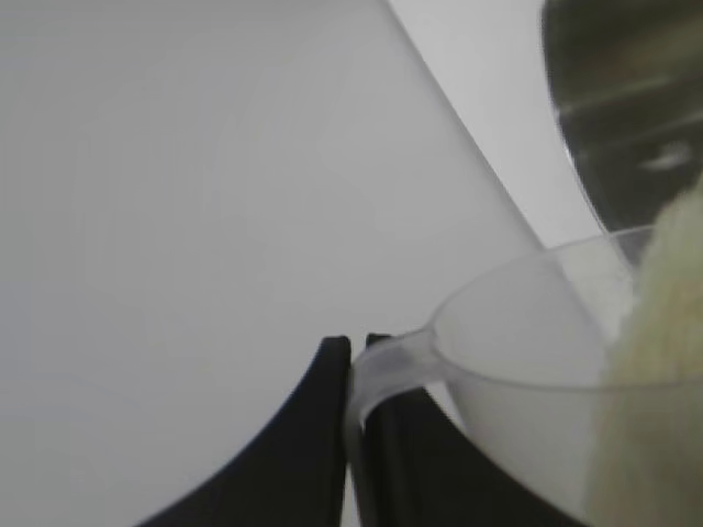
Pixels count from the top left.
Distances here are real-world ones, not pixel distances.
**Question:** Checking: how far is point x=57, y=480 from point x=327, y=502?
**Answer:** 43.0 centimetres

**Question:** From the camera, how far is point x=343, y=399?
**Answer:** 9.4 centimetres

**Question:** For this image, determine the depth of point x=249, y=491.
**Answer:** 6.7 centimetres

**Question:** Which has more distance from the camera: point x=441, y=260 or point x=327, y=502?
**Answer:** point x=441, y=260

